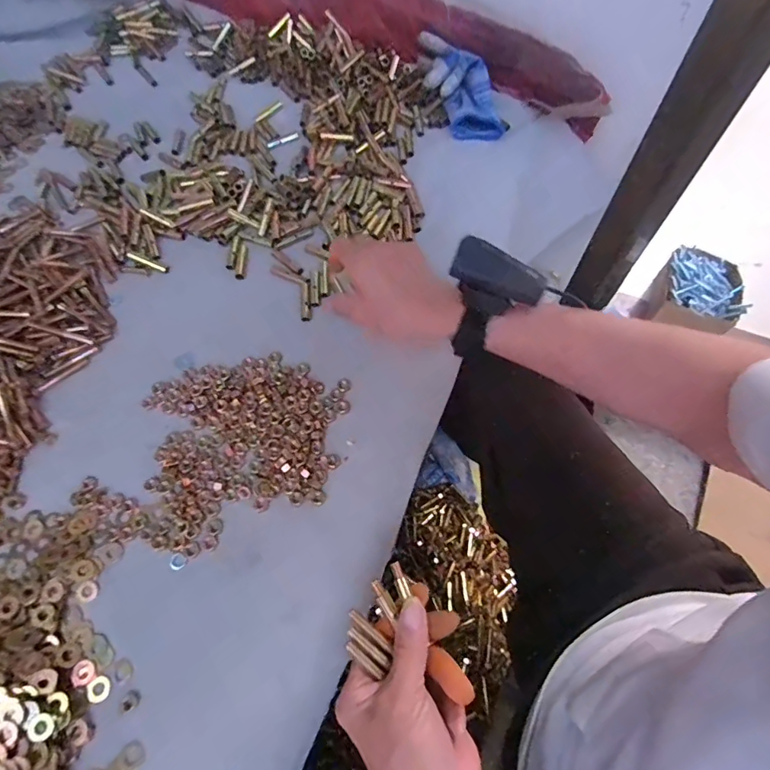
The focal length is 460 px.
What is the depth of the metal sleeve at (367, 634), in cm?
31.5
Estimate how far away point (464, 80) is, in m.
0.578
